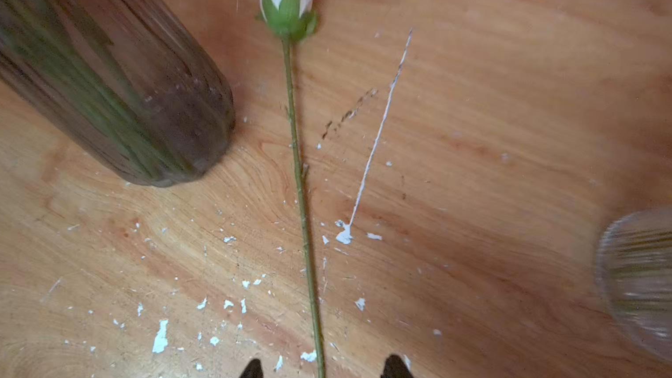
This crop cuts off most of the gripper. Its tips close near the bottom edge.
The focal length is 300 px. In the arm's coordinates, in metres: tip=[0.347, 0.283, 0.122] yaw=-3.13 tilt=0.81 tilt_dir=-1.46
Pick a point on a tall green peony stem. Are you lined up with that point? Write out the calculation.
Tall green peony stem: at (286, 42)
Where the gripper would land if it went straight down: (338, 340)
Offset right in the image ≈ -0.038 m
Offset up in the image ≈ 0.213 m
Image right, in the arm's axes = (cos(yaw), sin(yaw)) = (cos(-3.13), sin(-3.13)) = (-1.000, -0.012)
Image up, in the arm's axes = (-sin(yaw), cos(yaw)) = (0.012, -1.000)
Move = offset right × image right + offset up × image up = -0.038 × (-1.000, -0.012) + 0.213 × (0.012, -1.000) = (0.041, -0.213) m
Target = tip + move = (0.347, 0.283) + (0.041, -0.213) = (0.388, 0.070) m
Length of the move = √(0.041² + (-0.213)²) = 0.217 m
Lined up (within 0.02 m)? 0.217 ≥ 0.02, so no
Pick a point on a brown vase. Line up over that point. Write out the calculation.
Brown vase: at (57, 15)
Where the gripper would land if it went straight down: (338, 340)
Offset right in the image ≈ -0.102 m
Offset up in the image ≈ 0.120 m
Image right, in the arm's axes = (cos(yaw), sin(yaw)) = (cos(-3.13), sin(-3.13)) = (-1.000, -0.012)
Image up, in the arm's axes = (-sin(yaw), cos(yaw)) = (0.012, -1.000)
Move = offset right × image right + offset up × image up = -0.102 × (-1.000, -0.012) + 0.120 × (0.012, -1.000) = (0.103, -0.119) m
Target = tip + move = (0.347, 0.283) + (0.103, -0.119) = (0.450, 0.164) m
Length of the move = √(0.103² + (-0.119)²) = 0.157 m
Already lined up (within 0.02 m)? 0.157 ≥ 0.02, so no
